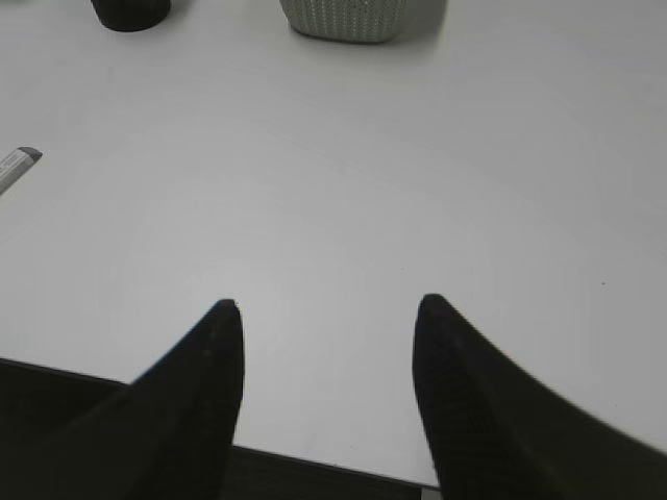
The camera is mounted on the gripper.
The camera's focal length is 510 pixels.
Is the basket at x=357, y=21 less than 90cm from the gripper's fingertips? Yes.
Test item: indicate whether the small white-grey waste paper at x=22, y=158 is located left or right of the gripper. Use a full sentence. In this image, the small white-grey waste paper sits on the gripper's left.
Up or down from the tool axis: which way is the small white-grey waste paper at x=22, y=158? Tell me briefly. Move down.
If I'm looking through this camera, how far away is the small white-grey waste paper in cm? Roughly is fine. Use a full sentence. The small white-grey waste paper is at a depth of 43cm.
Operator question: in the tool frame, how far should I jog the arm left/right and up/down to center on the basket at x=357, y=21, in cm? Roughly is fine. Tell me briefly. Shift 3cm to the right and 5cm up.
